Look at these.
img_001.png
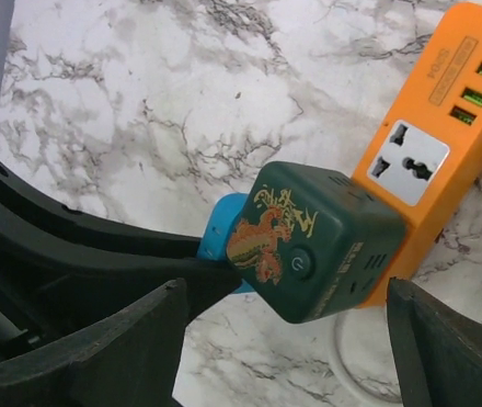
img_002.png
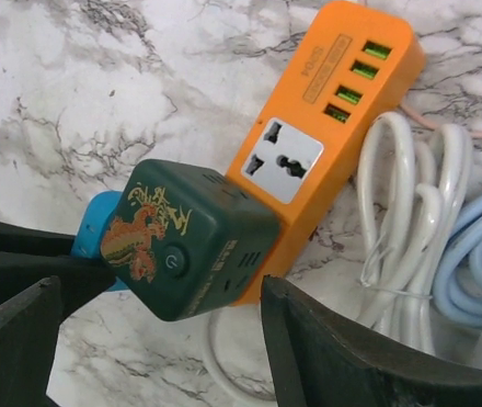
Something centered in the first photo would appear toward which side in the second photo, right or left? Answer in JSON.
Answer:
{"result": "left"}
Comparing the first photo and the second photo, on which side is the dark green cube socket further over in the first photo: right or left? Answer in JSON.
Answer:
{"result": "right"}
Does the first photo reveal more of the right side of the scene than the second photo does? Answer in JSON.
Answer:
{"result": "no"}
